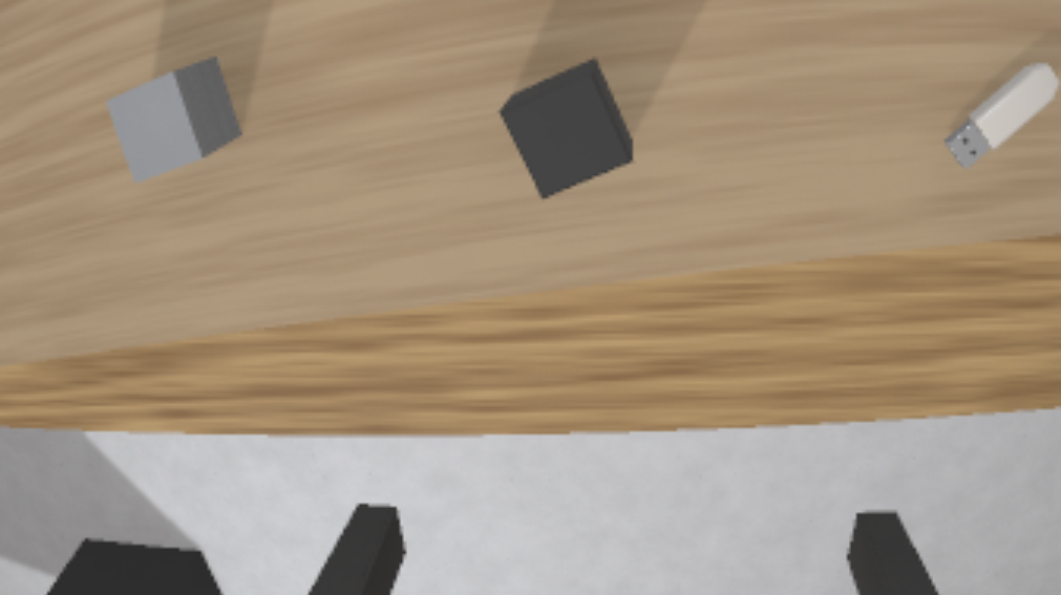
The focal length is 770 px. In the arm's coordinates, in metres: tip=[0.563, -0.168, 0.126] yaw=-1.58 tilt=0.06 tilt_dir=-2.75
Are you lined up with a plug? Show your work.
Plug: at (1002, 114)
Where the gripper would land: (622, 286)
Error right in the image ≈ 0.126 m
Error up in the image ≈ 0.069 m
Image right, in the arm's axes = (cos(yaw), sin(yaw)) = (cos(-1.58), sin(-1.58)) = (-0.009, -1.000)
Image up, in the arm's axes = (-sin(yaw), cos(yaw)) = (1.000, -0.009)
Move = error right × image right + error up × image up = 0.126 × (-0.009, -1.000) + 0.069 × (1.000, -0.009) = (0.068, -0.127) m
Goal = tip + move = (0.563, -0.168) + (0.068, -0.127) = (0.631, -0.295) m
Length of the move = √(0.068² + (-0.127)²) = 0.144 m
Lined up (within 0.02 m)? 0.144 ≥ 0.02, so no
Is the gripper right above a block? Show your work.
Block: at (568, 127)
Where the gripper would land: (622, 286)
Error right in the image ≈ -0.016 m
Error up in the image ≈ 0.063 m
Image right, in the arm's axes = (cos(yaw), sin(yaw)) = (cos(-1.58), sin(-1.58)) = (-0.009, -1.000)
Image up, in the arm's axes = (-sin(yaw), cos(yaw)) = (1.000, -0.009)
Move = error right × image right + error up × image up = -0.016 × (-0.009, -1.000) + 0.063 × (1.000, -0.009) = (0.063, 0.015) m
Goal = tip + move = (0.563, -0.168) + (0.063, 0.015) = (0.626, -0.153) m
Length of the move = √(0.063² + 0.015²) = 0.065 m
Lined up (within 0.02 m)? 0.065 ≥ 0.02, so no
